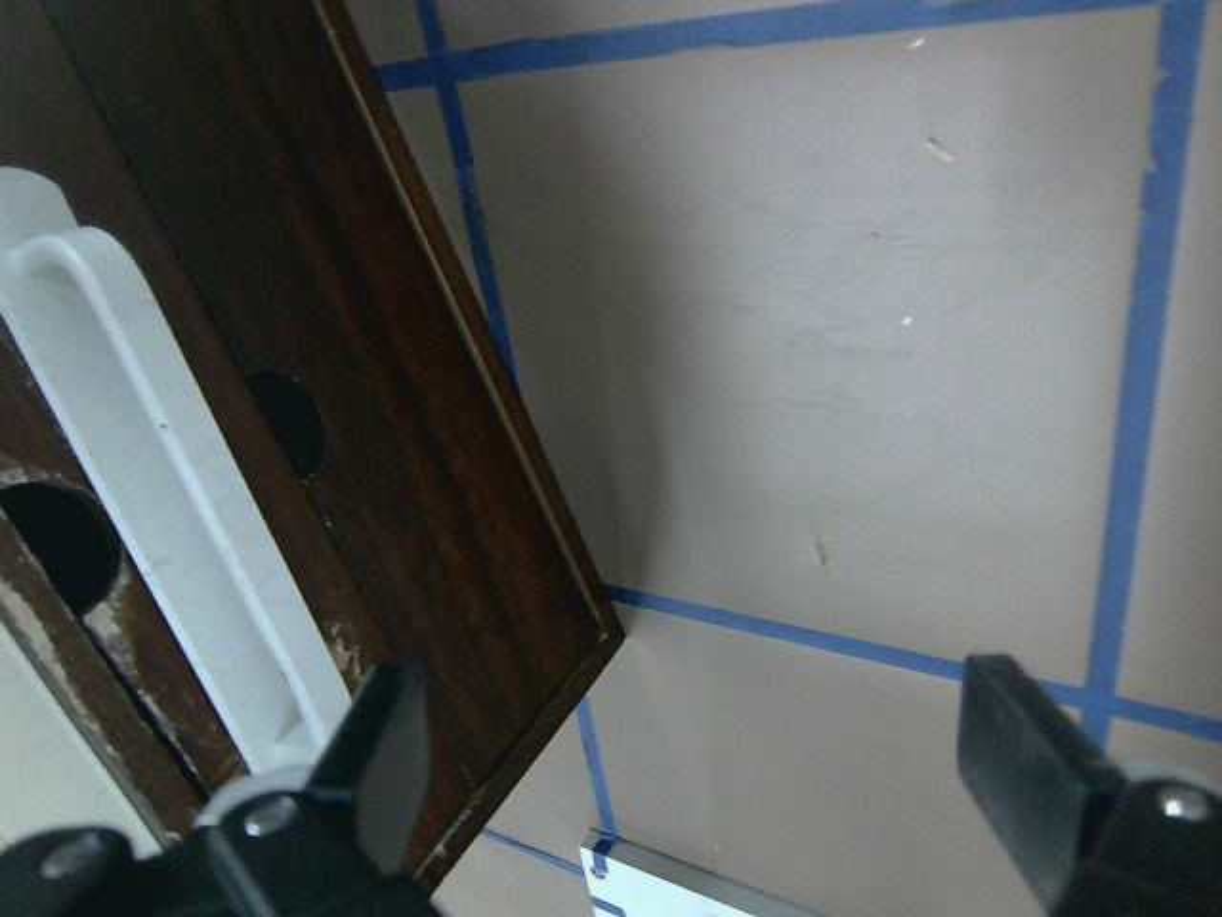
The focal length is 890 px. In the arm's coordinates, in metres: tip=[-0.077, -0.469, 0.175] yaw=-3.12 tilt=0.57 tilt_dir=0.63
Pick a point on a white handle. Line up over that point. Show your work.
White handle: at (79, 306)
Where the gripper would land: (918, 335)
Gap right in the picture ≈ -0.182 m
Gap up in the picture ≈ 0.035 m
Picture right, in the arm's axes = (cos(yaw), sin(yaw)) = (cos(-3.12), sin(-3.12)) = (-1.000, -0.022)
Picture up, in the arm's axes = (-sin(yaw), cos(yaw)) = (0.022, -1.000)
Move = gap right × picture right + gap up × picture up = -0.182 × (-1.000, -0.022) + 0.035 × (0.022, -1.000) = (0.183, -0.031) m
Goal = tip + move = (-0.077, -0.469) + (0.183, -0.031) = (0.106, -0.500) m
Distance to move = √(0.183² + (-0.031)²) = 0.186 m
Lined up before moving (within 0.02 m)? 0.186 ≥ 0.02, so no
